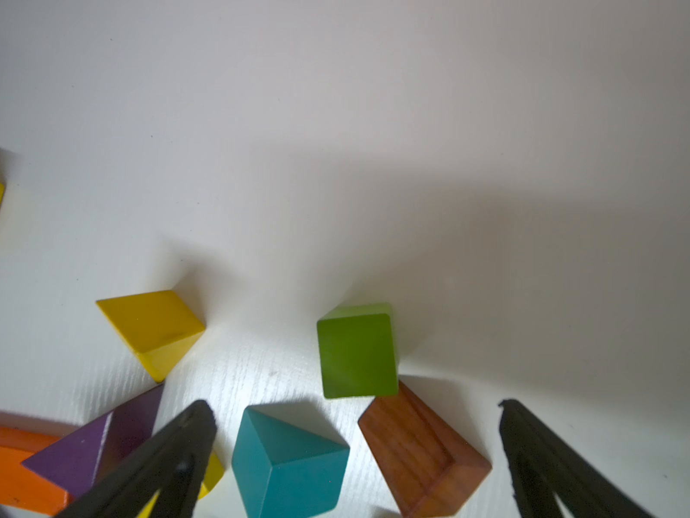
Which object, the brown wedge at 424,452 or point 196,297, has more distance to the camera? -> Point 196,297 is further away.
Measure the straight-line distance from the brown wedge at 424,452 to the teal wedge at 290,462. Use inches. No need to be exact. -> Roughly 2 inches in a straight line.
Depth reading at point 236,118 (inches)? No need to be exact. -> Maybe 6 inches.
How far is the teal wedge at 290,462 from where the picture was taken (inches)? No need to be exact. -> Somewhere near 5 inches.
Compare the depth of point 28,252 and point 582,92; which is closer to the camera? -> Point 582,92 is nearer the lens.
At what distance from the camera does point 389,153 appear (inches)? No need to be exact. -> Around 6 inches.
